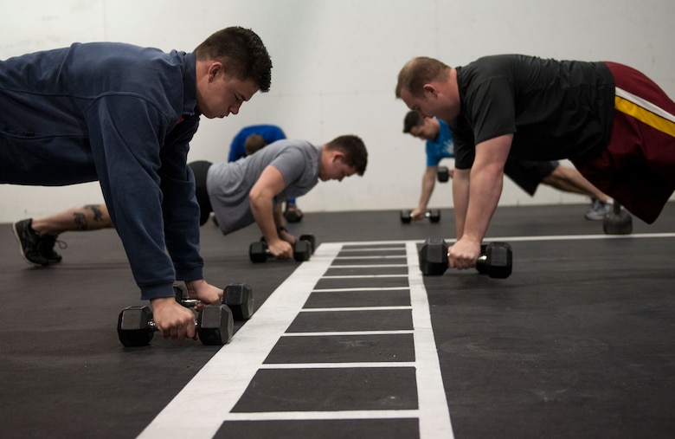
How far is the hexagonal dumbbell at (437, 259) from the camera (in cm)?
285.2
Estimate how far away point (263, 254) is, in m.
3.771
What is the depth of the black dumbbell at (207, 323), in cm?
188.1
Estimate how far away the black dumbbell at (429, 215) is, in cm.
602.7
